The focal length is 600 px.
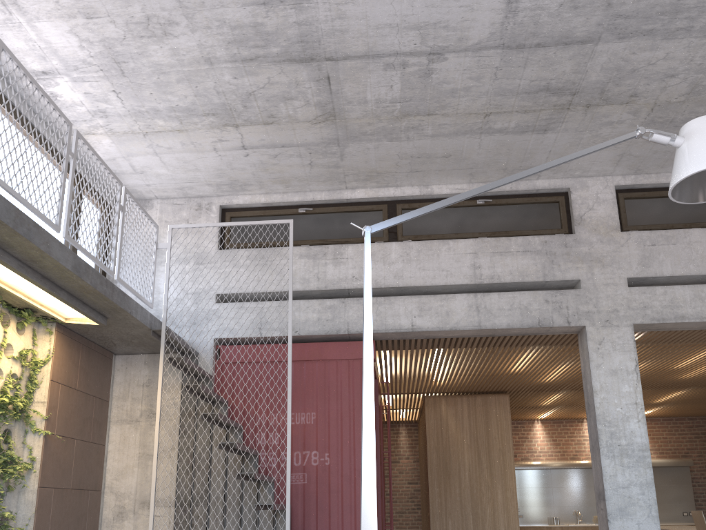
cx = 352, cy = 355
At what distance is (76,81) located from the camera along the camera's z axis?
5.58 meters

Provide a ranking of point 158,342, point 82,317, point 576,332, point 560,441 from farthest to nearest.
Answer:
point 560,441
point 576,332
point 158,342
point 82,317

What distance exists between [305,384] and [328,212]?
2202 mm

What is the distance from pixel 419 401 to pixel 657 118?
6590 mm

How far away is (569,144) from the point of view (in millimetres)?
6664

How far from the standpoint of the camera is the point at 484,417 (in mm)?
10597

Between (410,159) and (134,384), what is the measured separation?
413 centimetres

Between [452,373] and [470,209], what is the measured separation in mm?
2720

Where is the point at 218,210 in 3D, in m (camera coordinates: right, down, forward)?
(-1.69, -1.82, 7.59)

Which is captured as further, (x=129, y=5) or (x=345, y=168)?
(x=345, y=168)

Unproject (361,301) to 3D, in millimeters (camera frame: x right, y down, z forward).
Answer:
(102, -642, 7159)

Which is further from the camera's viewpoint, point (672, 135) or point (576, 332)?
point (576, 332)

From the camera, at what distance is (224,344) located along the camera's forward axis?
7423mm

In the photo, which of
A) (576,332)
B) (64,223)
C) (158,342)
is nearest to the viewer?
(64,223)

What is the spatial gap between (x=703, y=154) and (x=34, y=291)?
4.98 meters

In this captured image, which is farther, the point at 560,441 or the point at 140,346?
the point at 560,441

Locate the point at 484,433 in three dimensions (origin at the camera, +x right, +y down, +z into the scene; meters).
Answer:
(2.29, 1.34, 10.53)

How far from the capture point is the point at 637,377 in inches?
264

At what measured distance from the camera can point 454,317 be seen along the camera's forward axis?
703cm

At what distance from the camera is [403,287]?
7191 mm

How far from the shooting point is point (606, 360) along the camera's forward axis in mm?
6773

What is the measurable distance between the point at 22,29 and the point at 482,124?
4.29 meters

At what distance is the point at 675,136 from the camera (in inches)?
137
